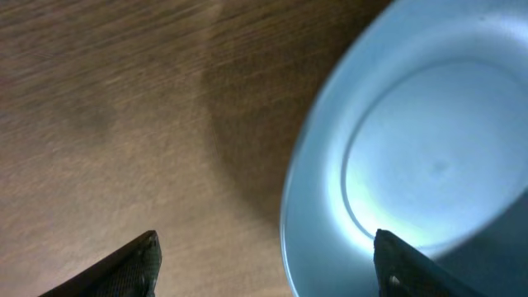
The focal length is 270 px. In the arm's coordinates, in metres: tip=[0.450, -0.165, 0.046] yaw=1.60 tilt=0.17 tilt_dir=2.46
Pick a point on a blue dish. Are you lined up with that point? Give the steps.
Blue dish: at (409, 163)
Going straight down, the gripper lands at: (250, 184)
Gap right in the picture: about 0.089 m
Gap up in the picture: about 0.009 m
Picture right, in the arm's axes = (cos(yaw), sin(yaw)) = (cos(1.60), sin(1.60)) = (-0.029, 1.000)
Picture up, in the arm's axes = (-sin(yaw), cos(yaw)) = (-1.000, -0.029)
Move = gap right * picture right + gap up * picture up = 0.089 * (-0.029, 1.000) + 0.009 * (-1.000, -0.029) = (-0.012, 0.089) m
Goal = tip + move = (0.450, -0.165) + (-0.012, 0.089) = (0.438, -0.076) m
Length of the move = sqrt((-0.012)^2 + 0.089^2) = 0.090 m
Lined up (within 0.02 m)? 0.090 >= 0.02, so no
